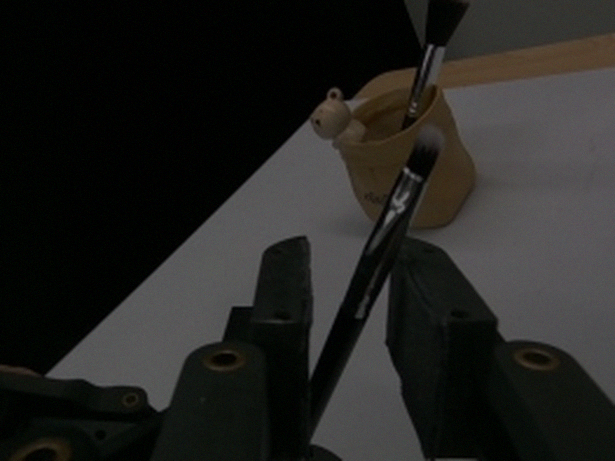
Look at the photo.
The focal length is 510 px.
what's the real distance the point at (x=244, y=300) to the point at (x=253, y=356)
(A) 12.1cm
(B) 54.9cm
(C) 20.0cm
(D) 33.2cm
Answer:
D
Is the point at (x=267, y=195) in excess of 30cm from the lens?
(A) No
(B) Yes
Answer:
B
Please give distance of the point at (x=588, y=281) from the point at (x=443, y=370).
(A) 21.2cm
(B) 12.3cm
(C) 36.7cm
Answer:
A
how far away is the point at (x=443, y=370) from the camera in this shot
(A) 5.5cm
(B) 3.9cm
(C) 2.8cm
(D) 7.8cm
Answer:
D
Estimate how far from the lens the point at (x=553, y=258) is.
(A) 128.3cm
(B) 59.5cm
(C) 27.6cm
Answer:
C
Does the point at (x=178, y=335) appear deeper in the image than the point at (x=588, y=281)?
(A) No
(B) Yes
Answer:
B
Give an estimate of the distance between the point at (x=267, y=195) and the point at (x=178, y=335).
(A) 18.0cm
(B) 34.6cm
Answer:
A
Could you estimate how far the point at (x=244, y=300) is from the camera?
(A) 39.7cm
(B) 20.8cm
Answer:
A
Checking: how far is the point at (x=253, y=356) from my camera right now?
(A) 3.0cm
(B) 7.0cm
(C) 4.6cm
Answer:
B
